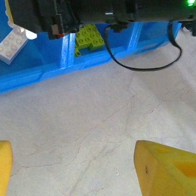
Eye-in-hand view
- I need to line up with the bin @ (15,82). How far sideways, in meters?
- 0.086 m to the left
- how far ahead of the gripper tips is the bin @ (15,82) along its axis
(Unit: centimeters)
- 19.6 cm
